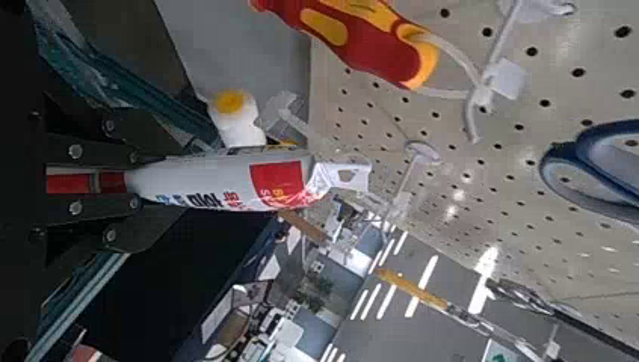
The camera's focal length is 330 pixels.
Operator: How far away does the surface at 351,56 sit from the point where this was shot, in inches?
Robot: 6.0 in or so.
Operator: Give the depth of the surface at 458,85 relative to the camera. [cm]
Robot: Depth: 24.5 cm.
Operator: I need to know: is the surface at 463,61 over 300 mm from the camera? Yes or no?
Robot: no
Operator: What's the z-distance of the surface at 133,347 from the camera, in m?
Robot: Roughly 1.322 m.
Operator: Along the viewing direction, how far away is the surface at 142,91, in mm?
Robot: Looks like 252 mm.
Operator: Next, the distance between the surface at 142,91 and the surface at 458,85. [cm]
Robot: Somewhere around 24.0 cm.
